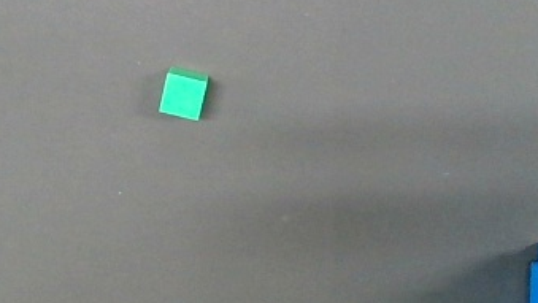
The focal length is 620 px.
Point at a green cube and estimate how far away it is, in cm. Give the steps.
Position in the image: (183, 95)
Edge pixels: (179, 115), (189, 70)
Size in the image = sqrt((189 - 179)^2 + (115 - 70)^2) = 46 px
Real size ≈ 4.2 cm
Depth = focal length * real size / size in the image = 620 * 4.2 / 46 = 56.6 cm
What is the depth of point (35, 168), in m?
0.585
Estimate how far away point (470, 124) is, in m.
0.567
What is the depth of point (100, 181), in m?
0.587
